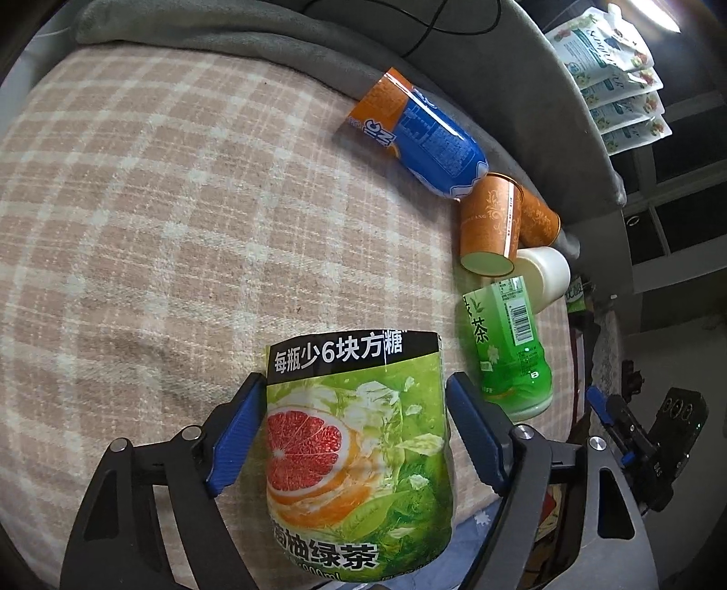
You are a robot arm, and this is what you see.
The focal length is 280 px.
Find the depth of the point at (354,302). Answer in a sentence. From where the picture was taken, the point at (354,302) is about 17.8 centimeters away.
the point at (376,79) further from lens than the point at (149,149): yep
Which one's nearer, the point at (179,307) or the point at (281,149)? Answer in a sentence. Looking at the point at (179,307) and the point at (281,149), what sits nearer the lens is the point at (179,307).
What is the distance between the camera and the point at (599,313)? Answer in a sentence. The point at (599,313) lies at roughly 87.4 centimeters from the camera.
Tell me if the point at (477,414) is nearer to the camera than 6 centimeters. nope
